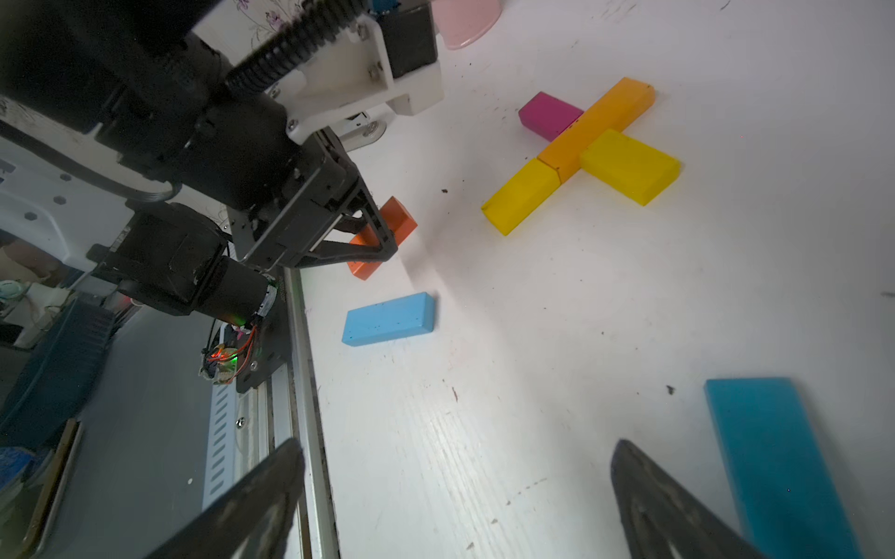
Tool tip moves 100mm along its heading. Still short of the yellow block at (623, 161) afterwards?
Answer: yes
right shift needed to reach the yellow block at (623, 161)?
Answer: yes
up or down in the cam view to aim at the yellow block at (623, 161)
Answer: up
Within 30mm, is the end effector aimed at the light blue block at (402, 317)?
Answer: no
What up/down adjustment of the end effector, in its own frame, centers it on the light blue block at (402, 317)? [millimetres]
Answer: down: 52mm
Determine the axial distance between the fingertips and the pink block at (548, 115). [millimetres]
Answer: 246mm
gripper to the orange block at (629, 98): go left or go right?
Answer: right
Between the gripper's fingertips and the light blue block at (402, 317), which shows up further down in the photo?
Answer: the gripper's fingertips
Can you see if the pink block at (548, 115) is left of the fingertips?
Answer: no
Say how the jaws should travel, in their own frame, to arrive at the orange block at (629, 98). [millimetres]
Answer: right: 136mm, up: 96mm and forward: 211mm
